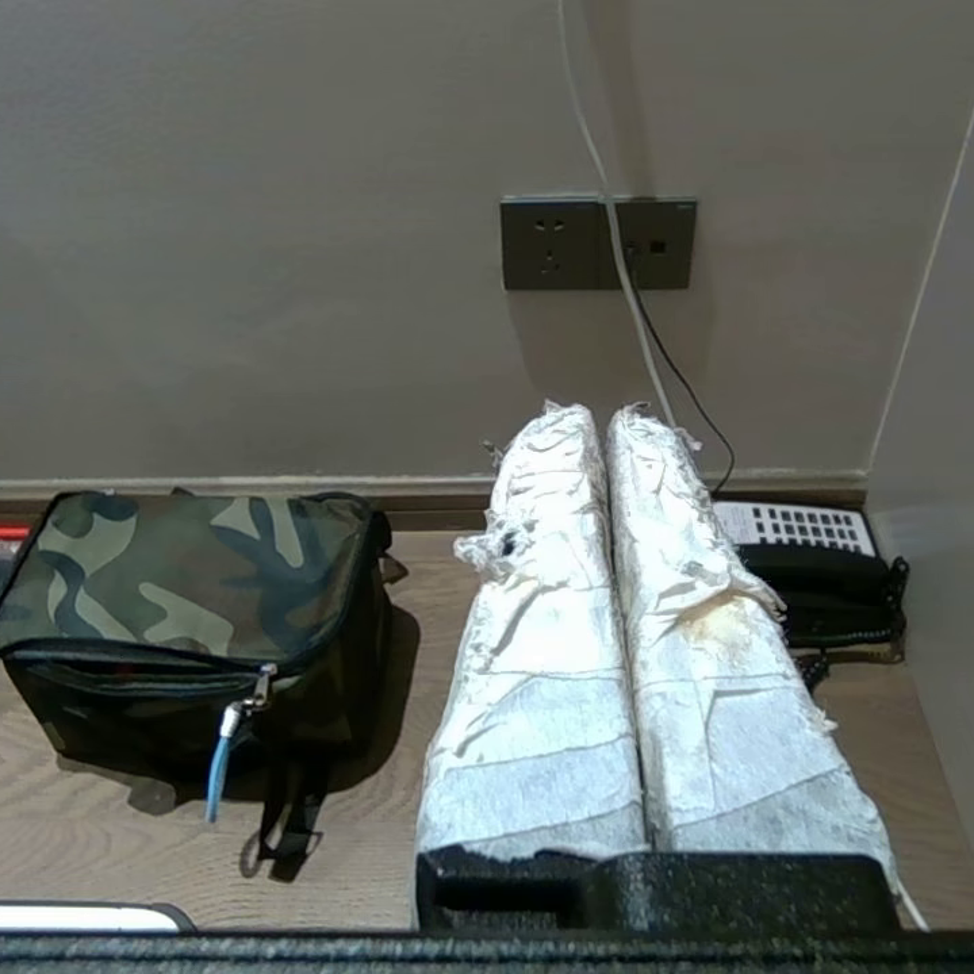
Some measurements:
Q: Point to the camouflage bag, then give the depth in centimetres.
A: <177, 575>, 77.1 cm
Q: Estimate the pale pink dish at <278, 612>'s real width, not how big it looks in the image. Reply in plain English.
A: I can't see the pale pink dish here.
